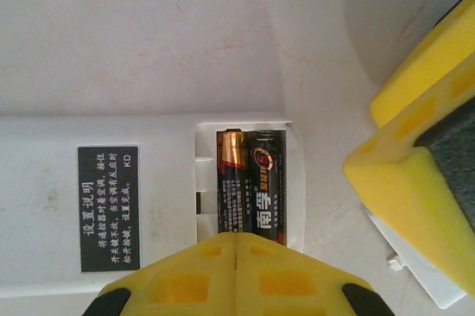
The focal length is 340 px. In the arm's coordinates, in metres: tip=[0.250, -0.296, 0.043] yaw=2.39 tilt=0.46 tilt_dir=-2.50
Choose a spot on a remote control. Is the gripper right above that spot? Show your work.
Remote control: at (15, 177)
Where the gripper would land: (233, 238)
Gap right in the image ~ -0.064 m
Gap up in the image ~ 0.021 m
Image right, in the arm's axes = (cos(yaw), sin(yaw)) = (cos(2.39), sin(2.39)) = (-0.731, 0.683)
Image up, in the arm's axes = (-sin(yaw), cos(yaw)) = (-0.683, -0.731)
Move = gap right * image right + gap up * image up = -0.064 * (-0.731, 0.683) + 0.021 * (-0.683, -0.731) = (0.032, -0.059) m
Target = tip + move = (0.250, -0.296) + (0.032, -0.059) = (0.282, -0.355) m
Length of the move = sqrt(0.032**2 + (-0.059)**2) = 0.067 m
Lined up (within 0.02 m)? 0.067 >= 0.02, so no
